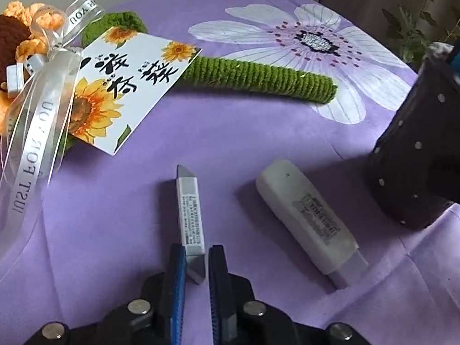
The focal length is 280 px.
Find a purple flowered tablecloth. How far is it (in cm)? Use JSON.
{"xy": [245, 141], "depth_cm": 18.3}
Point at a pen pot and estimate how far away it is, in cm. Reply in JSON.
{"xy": [427, 168], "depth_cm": 11.0}
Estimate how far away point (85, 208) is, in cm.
15.7
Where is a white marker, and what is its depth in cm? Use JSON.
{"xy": [191, 223], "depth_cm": 13.6}
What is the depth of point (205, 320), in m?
0.123
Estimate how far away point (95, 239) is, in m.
0.146
